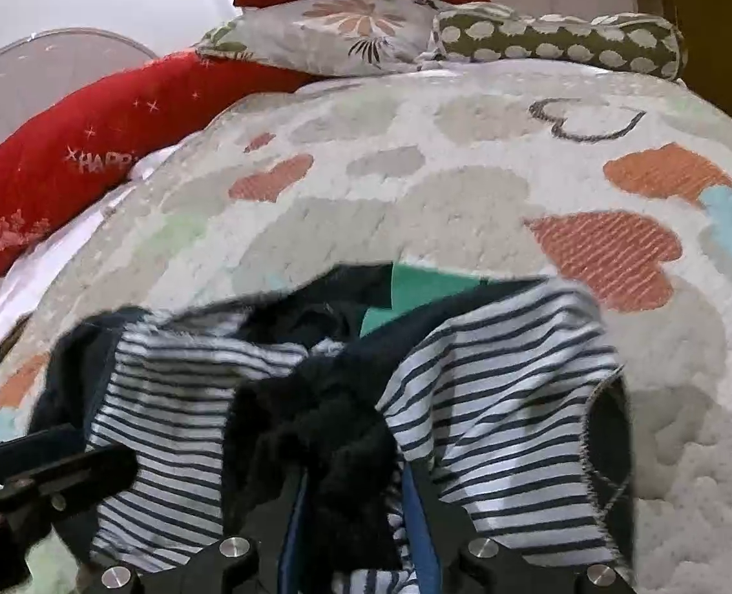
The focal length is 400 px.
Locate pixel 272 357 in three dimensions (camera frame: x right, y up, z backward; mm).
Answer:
(-40, -25, -166)

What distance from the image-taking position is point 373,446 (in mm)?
105

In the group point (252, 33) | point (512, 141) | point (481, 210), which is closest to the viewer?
point (481, 210)

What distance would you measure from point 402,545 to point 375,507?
13 millimetres

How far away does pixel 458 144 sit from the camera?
1.043 ft

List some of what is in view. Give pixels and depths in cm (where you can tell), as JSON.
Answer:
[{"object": "white quilt", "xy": [490, 201], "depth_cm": 24.4}, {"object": "pants", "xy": [502, 388], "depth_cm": 11.2}, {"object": "spotted bolster", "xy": [554, 39]}, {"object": "floral pillow", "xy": [346, 34], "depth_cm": 57.5}]

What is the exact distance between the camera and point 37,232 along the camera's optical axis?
61.7 centimetres

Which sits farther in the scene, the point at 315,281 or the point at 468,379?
the point at 315,281

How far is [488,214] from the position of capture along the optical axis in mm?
236

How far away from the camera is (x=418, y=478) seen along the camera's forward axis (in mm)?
95

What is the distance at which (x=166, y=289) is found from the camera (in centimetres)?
28.1

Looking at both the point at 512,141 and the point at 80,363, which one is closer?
the point at 80,363

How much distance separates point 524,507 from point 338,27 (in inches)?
28.75

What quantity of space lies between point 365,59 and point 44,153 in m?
0.615

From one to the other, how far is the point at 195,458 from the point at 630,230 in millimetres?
258

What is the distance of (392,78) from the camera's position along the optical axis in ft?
1.828

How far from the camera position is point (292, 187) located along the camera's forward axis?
1.116 ft

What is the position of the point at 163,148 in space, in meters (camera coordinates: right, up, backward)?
(-0.378, 0.301, -0.657)
